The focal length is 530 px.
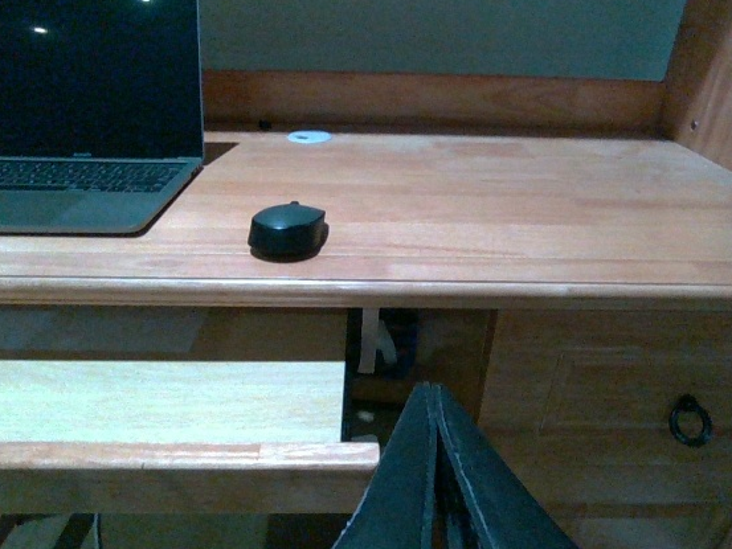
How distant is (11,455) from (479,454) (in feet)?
1.15

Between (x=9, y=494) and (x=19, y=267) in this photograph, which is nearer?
(x=9, y=494)

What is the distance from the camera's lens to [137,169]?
0.62 metres

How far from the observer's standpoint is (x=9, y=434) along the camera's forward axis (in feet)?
1.20

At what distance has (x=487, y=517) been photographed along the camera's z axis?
0.216ft

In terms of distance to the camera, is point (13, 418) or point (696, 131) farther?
point (696, 131)

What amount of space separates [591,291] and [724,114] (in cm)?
46.2

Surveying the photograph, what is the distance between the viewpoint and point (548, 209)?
54.2 centimetres

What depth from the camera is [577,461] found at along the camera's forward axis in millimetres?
508

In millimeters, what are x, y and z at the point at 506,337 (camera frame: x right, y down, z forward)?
(118, 53, 440)

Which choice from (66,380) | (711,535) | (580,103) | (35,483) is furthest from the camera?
(580,103)

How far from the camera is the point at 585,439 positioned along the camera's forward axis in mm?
495

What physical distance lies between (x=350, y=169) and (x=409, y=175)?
7.4 cm

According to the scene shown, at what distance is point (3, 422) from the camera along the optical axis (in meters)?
0.38

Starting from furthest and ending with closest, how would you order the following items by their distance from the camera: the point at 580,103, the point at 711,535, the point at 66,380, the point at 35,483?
the point at 580,103 > the point at 711,535 > the point at 66,380 > the point at 35,483

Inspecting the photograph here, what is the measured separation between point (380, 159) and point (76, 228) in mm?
366

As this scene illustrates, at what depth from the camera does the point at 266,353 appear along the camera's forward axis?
447 millimetres

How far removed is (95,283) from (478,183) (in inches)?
16.17

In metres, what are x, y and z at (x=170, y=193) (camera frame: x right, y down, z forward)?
(-0.203, -0.084, 0.548)

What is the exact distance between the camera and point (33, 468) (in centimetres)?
31.8

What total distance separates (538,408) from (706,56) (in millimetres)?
571

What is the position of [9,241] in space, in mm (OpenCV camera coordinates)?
(-310, -29, 460)
